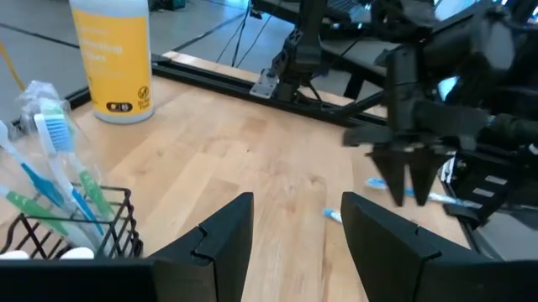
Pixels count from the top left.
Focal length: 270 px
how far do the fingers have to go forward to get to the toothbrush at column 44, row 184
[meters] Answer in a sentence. Projected onto the approach axis, the distance from the fingertips to the toothbrush at column 44, row 184 comes to 0.097 m.
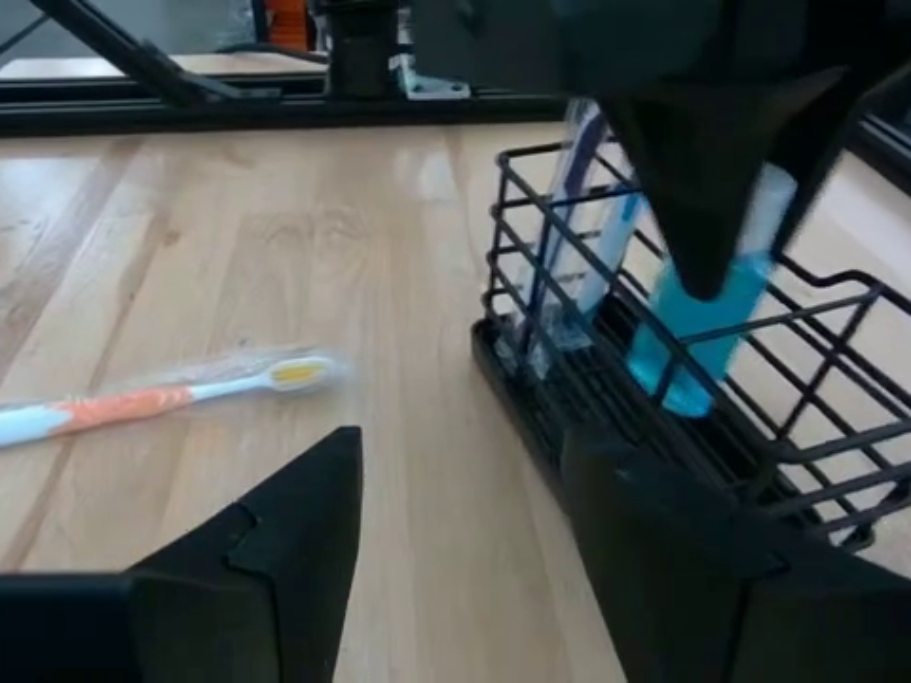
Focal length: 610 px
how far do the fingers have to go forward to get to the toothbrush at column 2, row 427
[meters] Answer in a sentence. Projected onto the approach axis, the distance from the fingertips to the toothbrush at column 2, row 427 comes to 0.129 m.
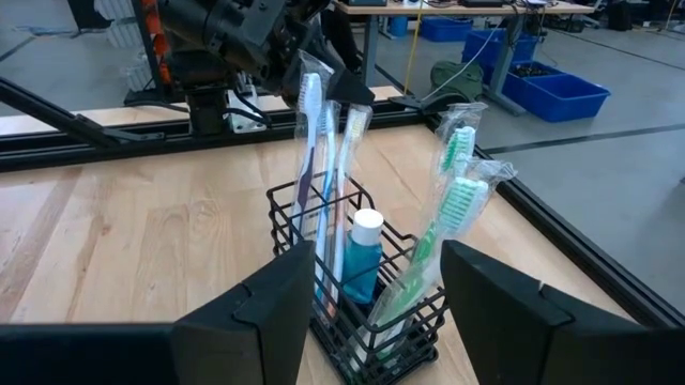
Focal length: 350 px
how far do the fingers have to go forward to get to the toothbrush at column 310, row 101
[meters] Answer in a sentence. Projected onto the approach axis, the distance from the fingertips to the toothbrush at column 310, row 101 comes to 0.165 m.
